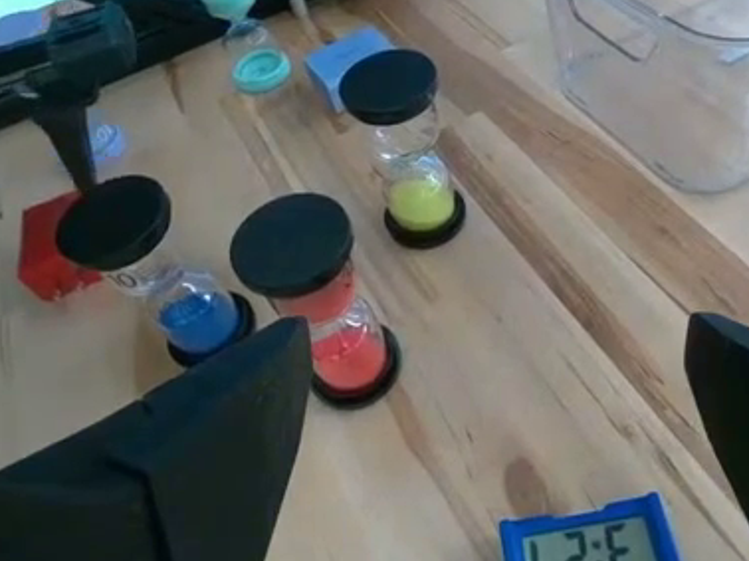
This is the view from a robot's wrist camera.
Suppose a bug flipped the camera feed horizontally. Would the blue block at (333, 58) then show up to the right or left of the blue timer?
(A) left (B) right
B
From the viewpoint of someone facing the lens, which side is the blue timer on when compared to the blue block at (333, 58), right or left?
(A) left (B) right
A
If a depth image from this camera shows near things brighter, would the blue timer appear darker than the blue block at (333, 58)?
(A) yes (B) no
B
